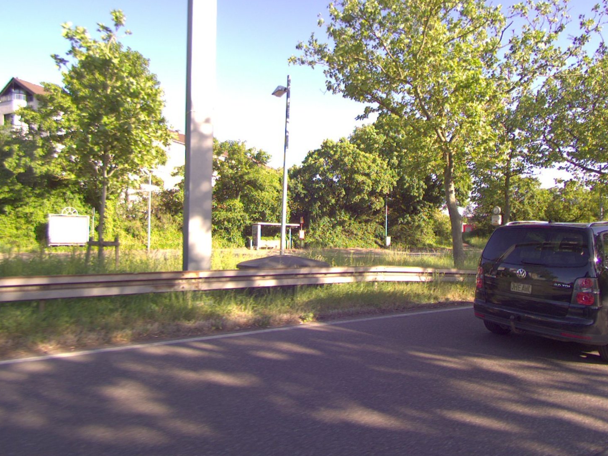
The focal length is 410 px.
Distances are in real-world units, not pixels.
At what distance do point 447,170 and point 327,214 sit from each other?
28.0 m

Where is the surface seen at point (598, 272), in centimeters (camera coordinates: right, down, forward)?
(331, 48, 465)

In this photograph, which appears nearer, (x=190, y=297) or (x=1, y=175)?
(x=190, y=297)

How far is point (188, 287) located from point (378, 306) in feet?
11.1

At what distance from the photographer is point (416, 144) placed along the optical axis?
13720 mm

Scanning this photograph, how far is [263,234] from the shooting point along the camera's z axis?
39640mm

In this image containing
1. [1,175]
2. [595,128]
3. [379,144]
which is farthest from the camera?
[379,144]

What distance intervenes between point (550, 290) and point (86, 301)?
6118mm

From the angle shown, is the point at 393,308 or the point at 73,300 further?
the point at 393,308

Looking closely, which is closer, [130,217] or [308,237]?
[130,217]

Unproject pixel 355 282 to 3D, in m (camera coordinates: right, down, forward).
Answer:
(1.06, 1.06, 8.39)

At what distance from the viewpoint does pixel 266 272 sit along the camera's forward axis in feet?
24.0

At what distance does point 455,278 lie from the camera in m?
4.94

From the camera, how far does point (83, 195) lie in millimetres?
32862

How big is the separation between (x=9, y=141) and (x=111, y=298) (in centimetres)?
2990

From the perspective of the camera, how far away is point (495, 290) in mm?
4621

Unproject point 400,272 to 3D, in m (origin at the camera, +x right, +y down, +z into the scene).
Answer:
(2.14, 0.95, 9.13)

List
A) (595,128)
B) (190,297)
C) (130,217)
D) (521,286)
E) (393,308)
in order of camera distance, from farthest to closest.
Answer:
1. (130,217)
2. (595,128)
3. (393,308)
4. (190,297)
5. (521,286)

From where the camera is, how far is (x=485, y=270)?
4617mm

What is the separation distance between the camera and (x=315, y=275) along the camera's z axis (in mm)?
7848

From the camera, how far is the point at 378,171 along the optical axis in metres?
40.6

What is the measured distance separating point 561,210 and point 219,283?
223 ft

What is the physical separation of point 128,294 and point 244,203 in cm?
3257
